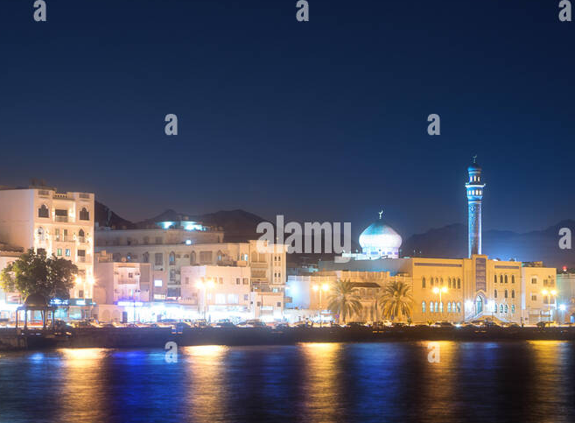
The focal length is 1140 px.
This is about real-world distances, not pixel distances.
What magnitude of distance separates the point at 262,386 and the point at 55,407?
1666cm

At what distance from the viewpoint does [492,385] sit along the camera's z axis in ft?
227

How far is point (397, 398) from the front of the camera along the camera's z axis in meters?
58.8

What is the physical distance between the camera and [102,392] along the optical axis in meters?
59.8

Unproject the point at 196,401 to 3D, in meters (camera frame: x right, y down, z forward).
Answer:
(-4.46, 9.29, 55.39)

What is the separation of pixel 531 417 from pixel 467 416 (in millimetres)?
2893

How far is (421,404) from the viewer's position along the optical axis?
5547 centimetres

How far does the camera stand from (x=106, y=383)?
67044mm

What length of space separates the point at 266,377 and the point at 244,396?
15.8 metres

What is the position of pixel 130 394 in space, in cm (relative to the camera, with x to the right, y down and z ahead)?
(-812, 948, 5872)

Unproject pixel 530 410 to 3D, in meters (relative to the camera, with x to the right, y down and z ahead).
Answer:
(11.51, 9.39, 53.31)

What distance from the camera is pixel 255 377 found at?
7327 cm

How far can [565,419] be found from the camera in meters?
49.5

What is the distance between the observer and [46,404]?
52938mm

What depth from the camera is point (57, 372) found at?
7771 centimetres

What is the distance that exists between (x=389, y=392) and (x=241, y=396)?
29.0ft
